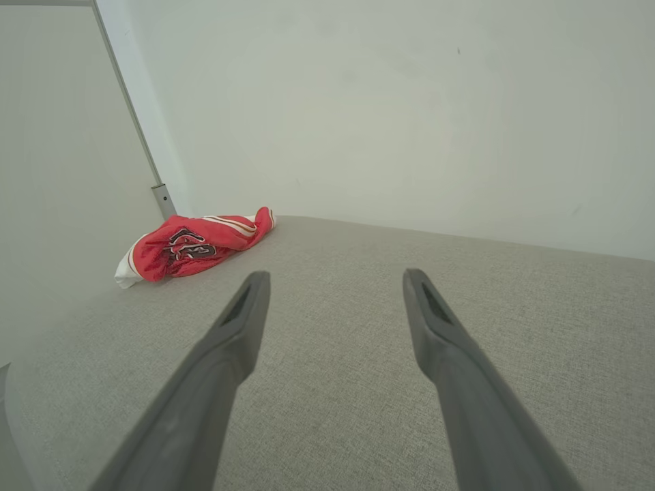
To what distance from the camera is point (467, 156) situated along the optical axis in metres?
0.560

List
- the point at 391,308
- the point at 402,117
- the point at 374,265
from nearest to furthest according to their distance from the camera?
the point at 391,308 → the point at 374,265 → the point at 402,117

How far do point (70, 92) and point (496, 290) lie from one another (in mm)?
1180

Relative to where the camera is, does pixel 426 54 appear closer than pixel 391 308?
No

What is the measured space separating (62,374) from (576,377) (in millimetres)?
485

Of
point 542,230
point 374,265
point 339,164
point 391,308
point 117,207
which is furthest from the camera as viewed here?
point 117,207

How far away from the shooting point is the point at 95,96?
100.5 cm

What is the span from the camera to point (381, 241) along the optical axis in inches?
18.47

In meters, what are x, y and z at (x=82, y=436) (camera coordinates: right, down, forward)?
(-0.209, 0.162, 0.276)

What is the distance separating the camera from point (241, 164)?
96.0 cm

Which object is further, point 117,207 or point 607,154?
point 117,207

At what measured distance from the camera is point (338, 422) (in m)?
0.221

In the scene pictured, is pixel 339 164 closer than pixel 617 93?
No

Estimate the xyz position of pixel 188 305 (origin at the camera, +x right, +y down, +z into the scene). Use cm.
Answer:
(-16.7, 7.3, 40.6)

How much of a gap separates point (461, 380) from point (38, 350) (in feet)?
1.751

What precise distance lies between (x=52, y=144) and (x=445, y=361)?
1.208 m

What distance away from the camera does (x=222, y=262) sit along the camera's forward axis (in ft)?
1.648

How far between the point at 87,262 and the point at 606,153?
4.228ft

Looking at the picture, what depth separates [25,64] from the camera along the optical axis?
34.76 inches

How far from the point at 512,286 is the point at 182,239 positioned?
41.2 centimetres

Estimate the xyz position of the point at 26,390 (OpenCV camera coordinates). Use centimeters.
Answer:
(-32.4, 15.5, 35.1)

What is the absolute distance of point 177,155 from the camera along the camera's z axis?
1.163m

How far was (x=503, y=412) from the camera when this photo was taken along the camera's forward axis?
0.059 meters
